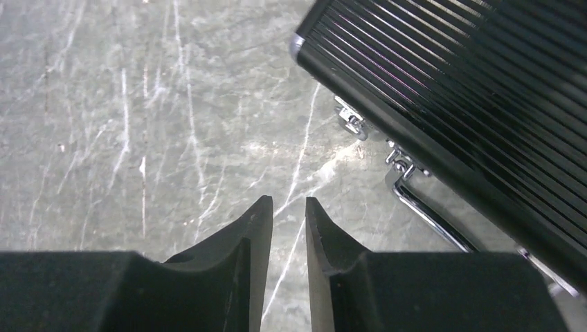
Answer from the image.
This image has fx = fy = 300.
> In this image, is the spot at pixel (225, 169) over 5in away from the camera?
Yes.
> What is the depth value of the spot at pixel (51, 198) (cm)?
45.2cm.
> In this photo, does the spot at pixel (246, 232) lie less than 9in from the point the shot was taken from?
Yes.
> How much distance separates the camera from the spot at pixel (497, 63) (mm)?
142mm.
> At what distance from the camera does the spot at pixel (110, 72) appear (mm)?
377mm.
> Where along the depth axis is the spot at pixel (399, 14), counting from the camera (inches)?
6.3in.
